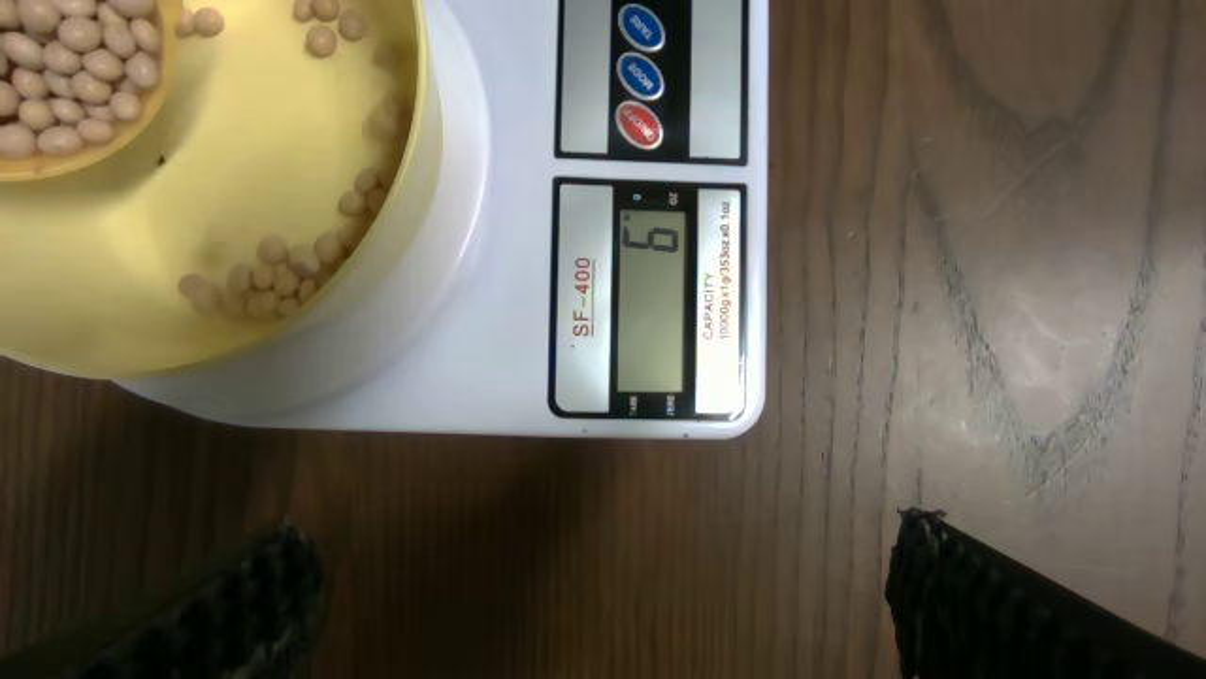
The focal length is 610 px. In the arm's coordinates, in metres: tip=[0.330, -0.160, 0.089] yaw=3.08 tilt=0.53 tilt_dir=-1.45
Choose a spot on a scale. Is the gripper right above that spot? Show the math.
Scale: pixel (562, 319)
Where the gripper would land: (634, 469)
Gap right in the picture ≈ -0.020 m
Gap up in the picture ≈ 0.044 m
Picture right, in the arm's axes = (cos(yaw), sin(yaw)) = (cos(3.08), sin(3.08)) = (-0.998, 0.062)
Picture up, in the arm's axes = (-sin(yaw), cos(yaw)) = (-0.062, -0.998)
Move = gap right × picture right + gap up × picture up = -0.020 × (-0.998, 0.062) + 0.044 × (-0.062, -0.998) = (0.017, -0.045) m
Goal = tip + move = (0.330, -0.160) + (0.017, -0.045) = (0.347, -0.205) m
Distance to move = √(0.017² + (-0.045)²) = 0.048 m
Lined up (within 0.02 m)? 0.048 ≥ 0.02, so no
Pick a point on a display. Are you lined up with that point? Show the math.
Display: pixel (651, 229)
Where the gripper would land: (634, 469)
Gap right in the picture ≈ 0.006 m
Gap up in the picture ≈ 0.070 m
Picture right, in the arm's axes = (cos(yaw), sin(yaw)) = (cos(3.08), sin(3.08)) = (-0.998, 0.062)
Picture up, in the arm's axes = (-sin(yaw), cos(yaw)) = (-0.062, -0.998)
Move = gap right × picture right + gap up × picture up = 0.006 × (-0.998, 0.062) + 0.070 × (-0.062, -0.998) = (-0.010, -0.069) m
Goal = tip + move = (0.330, -0.160) + (-0.010, -0.069) = (0.320, -0.229) m
Distance to move = √((-0.010)² + (-0.069)²) = 0.070 m
Lined up (within 0.02 m)? 0.070 ≥ 0.02, so no
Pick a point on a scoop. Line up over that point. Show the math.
Scoop: pixel (34, 168)
Where the gripper would land: (634, 469)
Gap right in the picture ≈ -0.137 m
Gap up in the picture ≈ 0.075 m
Picture right, in the arm's axes = (cos(yaw), sin(yaw)) = (cos(3.08), sin(3.08)) = (-0.998, 0.062)
Picture up, in the arm's axes = (-sin(yaw), cos(yaw)) = (-0.062, -0.998)
Move = gap right × picture right + gap up × picture up = -0.137 × (-0.998, 0.062) + 0.075 × (-0.062, -0.998) = (0.132, -0.083) m
Goal = tip + move = (0.330, -0.160) + (0.132, -0.083) = (0.462, -0.243) m
Distance to move = √(0.132² + (-0.083)²) = 0.156 m
Lined up to begin with (within 0.02 m)? 0.156 ≥ 0.02, so no
